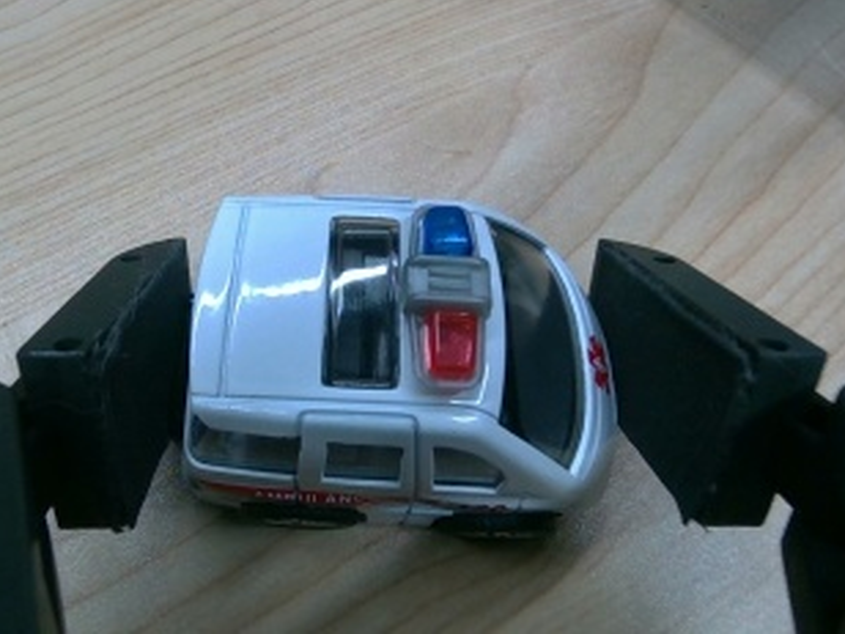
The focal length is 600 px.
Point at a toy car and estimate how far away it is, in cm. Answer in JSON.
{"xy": [399, 380], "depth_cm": 7.8}
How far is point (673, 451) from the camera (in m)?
0.077
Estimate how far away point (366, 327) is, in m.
0.083
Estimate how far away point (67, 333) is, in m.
0.069
